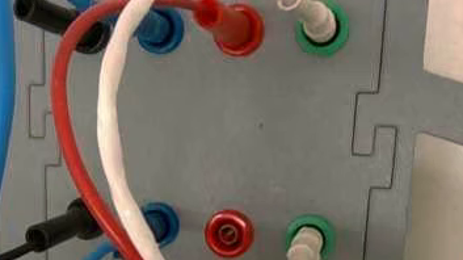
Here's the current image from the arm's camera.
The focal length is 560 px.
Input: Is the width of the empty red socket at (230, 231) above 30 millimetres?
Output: no
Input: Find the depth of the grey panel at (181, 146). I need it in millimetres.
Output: approximately 163 millimetres
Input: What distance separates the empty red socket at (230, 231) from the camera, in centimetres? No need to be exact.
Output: approximately 16 centimetres
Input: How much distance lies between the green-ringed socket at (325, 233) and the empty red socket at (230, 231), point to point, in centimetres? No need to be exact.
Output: approximately 3 centimetres
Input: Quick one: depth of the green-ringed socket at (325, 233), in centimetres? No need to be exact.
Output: approximately 15 centimetres
